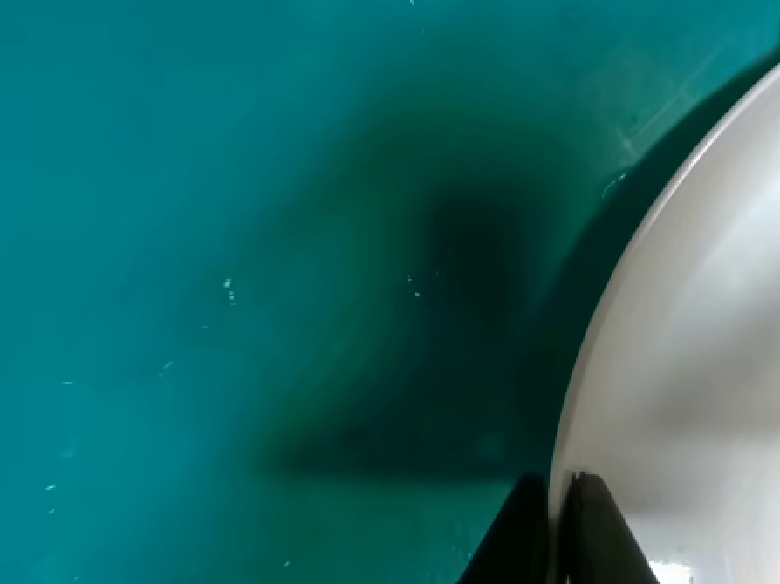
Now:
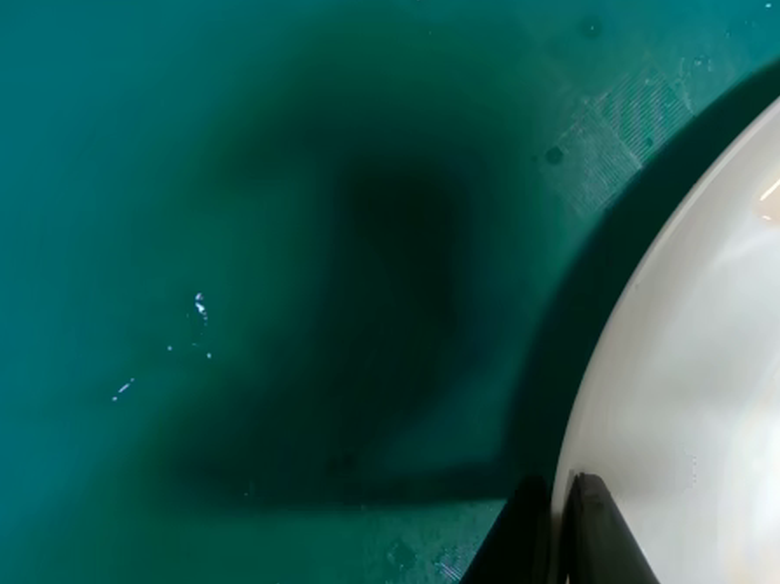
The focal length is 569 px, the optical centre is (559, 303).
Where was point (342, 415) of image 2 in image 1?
[352, 388]
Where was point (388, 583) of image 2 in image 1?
[399, 548]
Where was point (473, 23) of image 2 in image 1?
[455, 18]
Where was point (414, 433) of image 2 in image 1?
[417, 404]
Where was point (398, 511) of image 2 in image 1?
[406, 479]
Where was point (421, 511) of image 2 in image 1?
[427, 480]
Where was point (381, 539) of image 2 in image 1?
[391, 506]
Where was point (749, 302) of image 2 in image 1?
[736, 269]
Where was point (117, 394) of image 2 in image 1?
[158, 370]
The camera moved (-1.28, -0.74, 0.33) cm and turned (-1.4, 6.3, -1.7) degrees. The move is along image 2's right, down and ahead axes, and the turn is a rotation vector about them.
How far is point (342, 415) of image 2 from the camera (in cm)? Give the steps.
Match in image 1: (352, 388)
Lens distortion: small
Corrected for the turn = (352, 388) rotated by (1.4, -6.3, 1.7) degrees = (276, 370)
Shift in x = 276 - 342 = -66 px
Pixels from centre = 276 - 559 = -283 px
Depth = (focal length * move right - pixels from centre * move ahead) / shift = (569 * (-1.28) - (-283) * 0.33) / (-66) = (-728.32 - (-93.39)) / (-66) = -634.93 / (-66) = 9.6 cm
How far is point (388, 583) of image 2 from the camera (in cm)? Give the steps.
Match in image 1: (399, 548)
Lens distortion: small
Corrected for the turn = (399, 548) rotated by (1.4, -6.3, 1.7) degrees = (324, 535)
Shift in x = 324 - 388 = -64 px
Pixels from centre = 324 - 559 = -235 px
Depth = (focal length * move right - pixels from centre * move ahead) / shift = (569 * (-1.28) - (-235) * 0.33) / (-64) = (-728.32 - (-77.55)) / (-64) = -650.77 / (-64) = 10.2 cm
